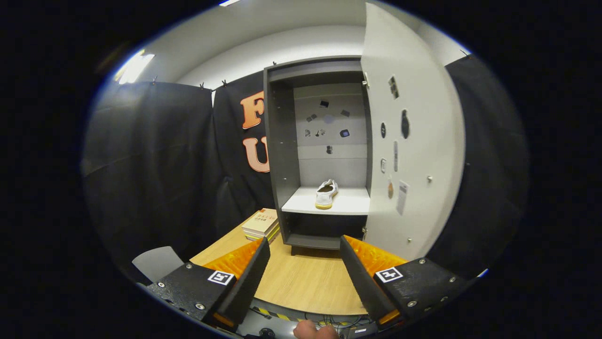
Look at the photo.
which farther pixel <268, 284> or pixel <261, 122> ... Pixel <261, 122>.
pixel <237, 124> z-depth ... 109 cm.
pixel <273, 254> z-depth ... 63 cm.
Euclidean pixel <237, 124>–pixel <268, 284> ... 122 cm.
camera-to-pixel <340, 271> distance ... 48 cm.
